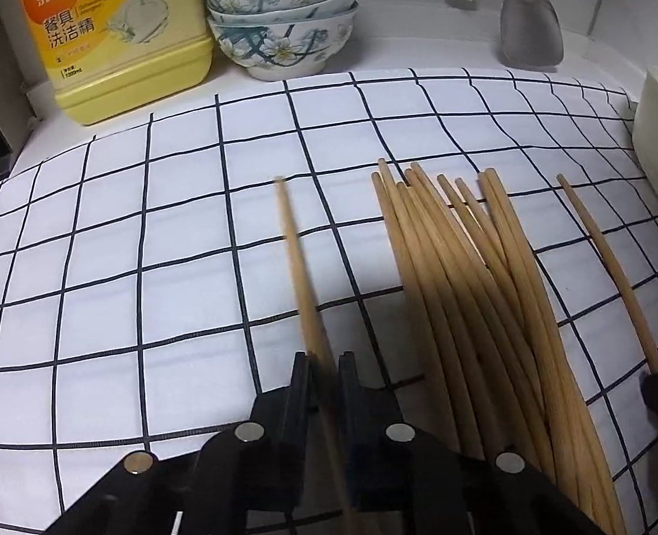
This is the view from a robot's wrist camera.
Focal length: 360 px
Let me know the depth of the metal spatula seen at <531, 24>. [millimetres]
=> 257mm.
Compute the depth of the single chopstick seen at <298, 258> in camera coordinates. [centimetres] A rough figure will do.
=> 16cm.
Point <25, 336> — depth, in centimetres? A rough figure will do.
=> 13cm.
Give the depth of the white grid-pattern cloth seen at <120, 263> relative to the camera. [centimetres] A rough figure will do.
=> 15cm.
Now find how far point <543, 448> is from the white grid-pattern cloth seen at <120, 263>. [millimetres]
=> 202mm.
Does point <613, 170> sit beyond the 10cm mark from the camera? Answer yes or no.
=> Yes.
